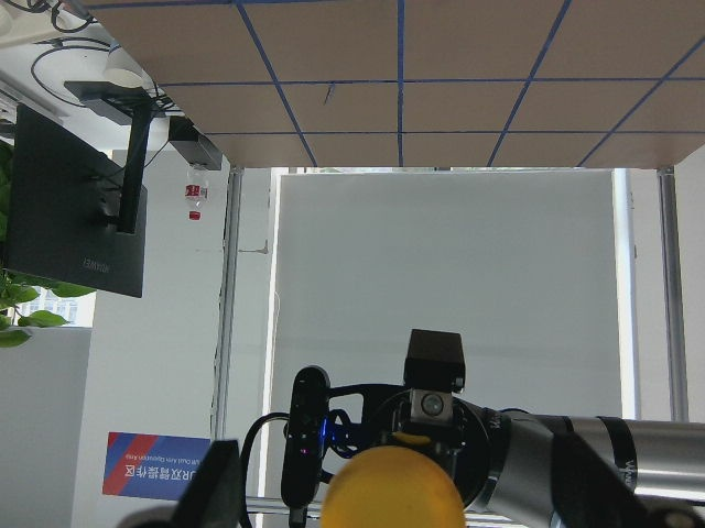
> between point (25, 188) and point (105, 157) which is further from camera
point (105, 157)
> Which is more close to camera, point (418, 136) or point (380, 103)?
point (380, 103)
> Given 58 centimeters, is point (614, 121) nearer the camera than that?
no
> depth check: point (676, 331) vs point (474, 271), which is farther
point (474, 271)
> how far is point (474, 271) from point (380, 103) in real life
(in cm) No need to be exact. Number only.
159
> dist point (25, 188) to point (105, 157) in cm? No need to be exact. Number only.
28
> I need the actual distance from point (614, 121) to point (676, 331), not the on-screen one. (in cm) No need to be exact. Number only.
57
